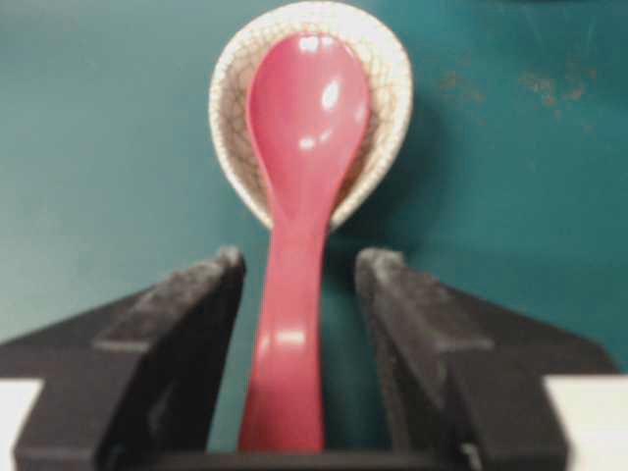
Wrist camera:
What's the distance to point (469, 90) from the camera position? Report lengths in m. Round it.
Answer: 0.23 m from the camera.
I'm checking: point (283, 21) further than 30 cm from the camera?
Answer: Nope.
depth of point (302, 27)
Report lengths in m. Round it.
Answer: It's 0.22 m away.
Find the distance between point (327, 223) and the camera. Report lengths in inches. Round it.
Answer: The depth is 7 in.
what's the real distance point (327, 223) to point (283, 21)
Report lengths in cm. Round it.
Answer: 8 cm
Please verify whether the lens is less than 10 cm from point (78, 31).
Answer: Nope.
